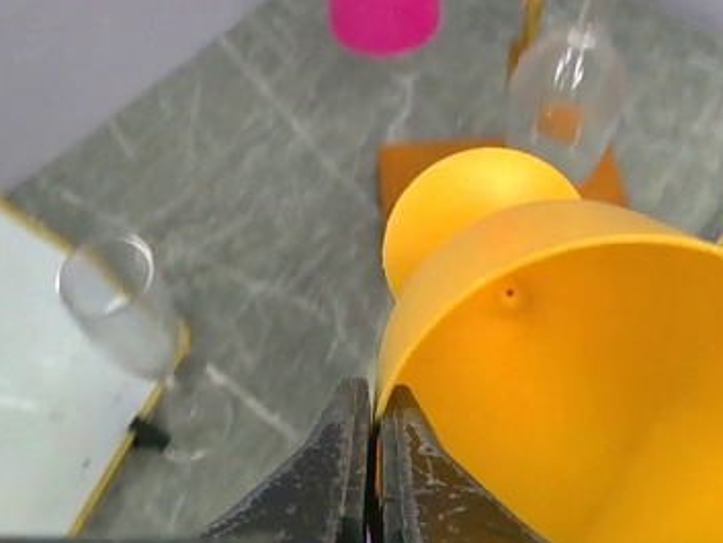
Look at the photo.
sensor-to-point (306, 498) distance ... 8.9 centimeters.
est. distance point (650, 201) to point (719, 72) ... 19.1 centimeters.
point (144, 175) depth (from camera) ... 75.6 centimeters.
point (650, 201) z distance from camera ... 71.7 centimeters.
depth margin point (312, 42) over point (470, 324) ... 63.7 centimeters.
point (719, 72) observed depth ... 80.1 centimeters.
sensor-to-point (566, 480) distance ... 18.9 centimeters.
